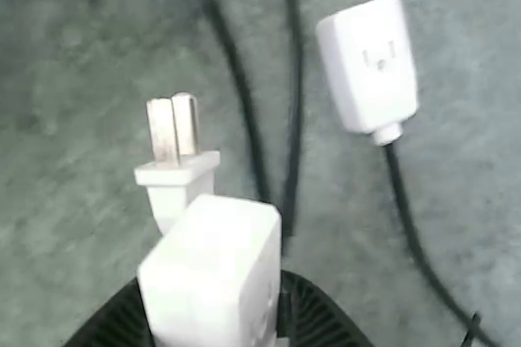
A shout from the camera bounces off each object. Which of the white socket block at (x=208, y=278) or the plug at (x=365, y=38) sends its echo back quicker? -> the white socket block
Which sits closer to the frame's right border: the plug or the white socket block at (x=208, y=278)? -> the plug
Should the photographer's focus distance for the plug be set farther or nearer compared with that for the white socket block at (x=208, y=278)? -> farther
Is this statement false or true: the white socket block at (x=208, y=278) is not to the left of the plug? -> false
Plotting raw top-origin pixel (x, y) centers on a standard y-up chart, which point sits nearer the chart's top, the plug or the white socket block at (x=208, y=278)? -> the white socket block
